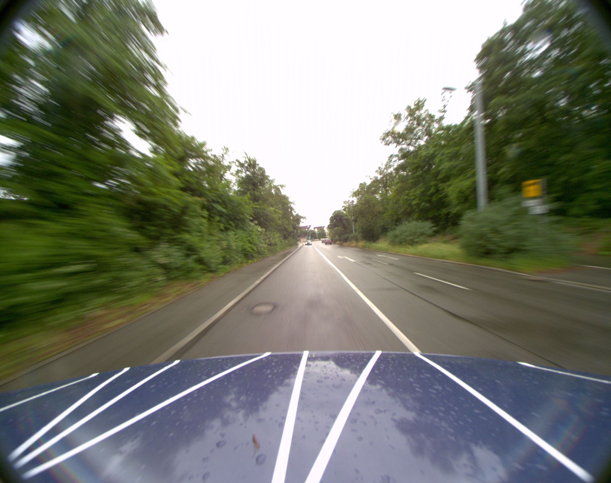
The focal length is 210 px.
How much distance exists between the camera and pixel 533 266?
7389 millimetres

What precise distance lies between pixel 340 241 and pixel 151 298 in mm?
49040

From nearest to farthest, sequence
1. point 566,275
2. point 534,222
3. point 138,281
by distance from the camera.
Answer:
point 138,281
point 566,275
point 534,222

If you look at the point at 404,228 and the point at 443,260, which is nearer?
the point at 443,260

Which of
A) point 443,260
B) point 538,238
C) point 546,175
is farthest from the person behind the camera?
point 546,175

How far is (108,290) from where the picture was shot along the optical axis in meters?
5.12

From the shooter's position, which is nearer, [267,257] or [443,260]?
[443,260]

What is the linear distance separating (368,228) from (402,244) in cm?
1137

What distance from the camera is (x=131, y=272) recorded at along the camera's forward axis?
18.5 feet

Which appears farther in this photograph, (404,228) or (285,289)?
(404,228)

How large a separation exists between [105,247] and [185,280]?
2.97 m

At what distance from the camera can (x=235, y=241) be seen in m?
13.1

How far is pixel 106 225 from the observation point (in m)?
4.89

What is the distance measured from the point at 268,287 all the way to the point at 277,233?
22829 mm

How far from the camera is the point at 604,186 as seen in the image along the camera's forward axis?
12.2m

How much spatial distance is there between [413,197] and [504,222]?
20532 mm

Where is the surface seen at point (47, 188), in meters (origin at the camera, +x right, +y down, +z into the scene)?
(-6.07, -1.31, 5.02)

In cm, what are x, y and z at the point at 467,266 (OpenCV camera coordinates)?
(731, 102, 976)

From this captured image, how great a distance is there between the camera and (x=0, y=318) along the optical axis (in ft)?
9.28

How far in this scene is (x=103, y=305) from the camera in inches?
179

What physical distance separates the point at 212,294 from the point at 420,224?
640 inches

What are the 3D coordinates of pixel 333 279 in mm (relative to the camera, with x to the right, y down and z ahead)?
(1016, 1321, 8015)

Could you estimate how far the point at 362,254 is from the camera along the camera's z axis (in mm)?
18066
